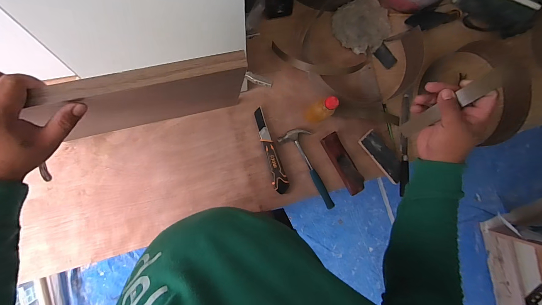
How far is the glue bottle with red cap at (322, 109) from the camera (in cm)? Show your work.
Edge pixels: (305, 118), (339, 100)
Real span parallel to the image plane ≈ 10.3 cm
Span in the image = sqrt((339 - 305)^2 + (118 - 100)^2) = 38 px
Focal length ≈ 260 px
Distance from the camera = focal length * real span / span in the image = 260 * 10.3 / 38 = 70.5 cm
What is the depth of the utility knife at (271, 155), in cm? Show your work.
Edge pixels: (254, 111), (284, 193)
Real span parallel to the image plane ≈ 25.6 cm
Span in the image = sqrt((284 - 254)^2 + (193 - 111)^2) = 87 px
Distance from the camera = focal length * real span / span in the image = 260 * 25.6 / 87 = 76.5 cm
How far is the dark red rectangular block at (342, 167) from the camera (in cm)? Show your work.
Edge pixels: (327, 135), (360, 192)
Real span parallel to the image plane ≈ 19.8 cm
Span in the image = sqrt((360 - 327)^2 + (192 - 135)^2) = 66 px
Distance from the camera = focal length * real span / span in the image = 260 * 19.8 / 66 = 78.0 cm
